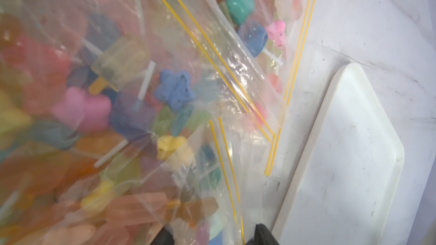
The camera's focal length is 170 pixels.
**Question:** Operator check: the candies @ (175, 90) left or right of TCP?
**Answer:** left

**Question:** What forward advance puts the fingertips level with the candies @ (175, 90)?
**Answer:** 3.5cm

